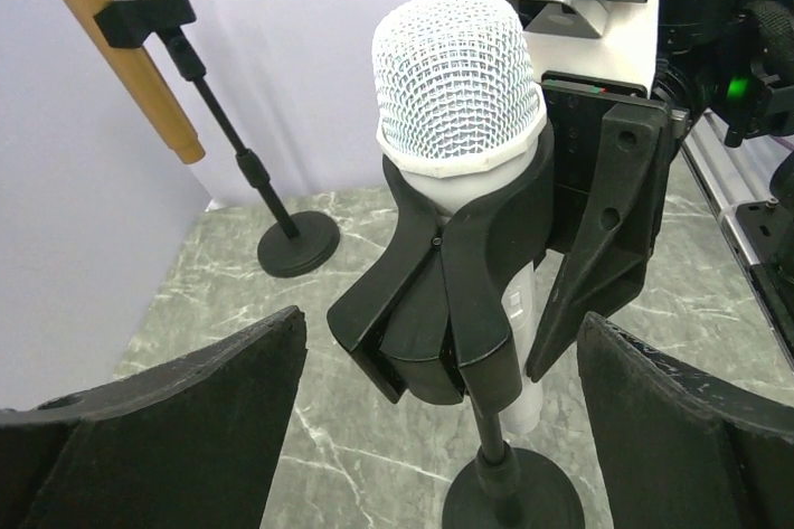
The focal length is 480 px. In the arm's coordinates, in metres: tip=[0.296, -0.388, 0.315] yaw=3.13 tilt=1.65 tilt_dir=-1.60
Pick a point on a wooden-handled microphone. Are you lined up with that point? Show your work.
Wooden-handled microphone: pixel (131, 62)
Going straight down, the gripper lands at: (440, 320)
Error right in the image: about -0.286 m
Error up in the image: about 0.317 m
Image right, in the arm's axes = (cos(yaw), sin(yaw)) = (cos(3.13), sin(3.13)) = (-1.000, 0.012)
Image up, in the arm's axes = (-sin(yaw), cos(yaw)) = (-0.012, -1.000)
Move = error right * image right + error up * image up = -0.286 * (-1.000, 0.012) + 0.317 * (-0.012, -1.000) = (0.282, -0.320) m
Target = tip + move = (0.296, -0.388) + (0.282, -0.320) = (0.578, -0.708) m
Length of the move = sqrt(0.282^2 + (-0.320)^2) = 0.427 m
Lined up (within 0.02 m)? 0.427 >= 0.02, so no
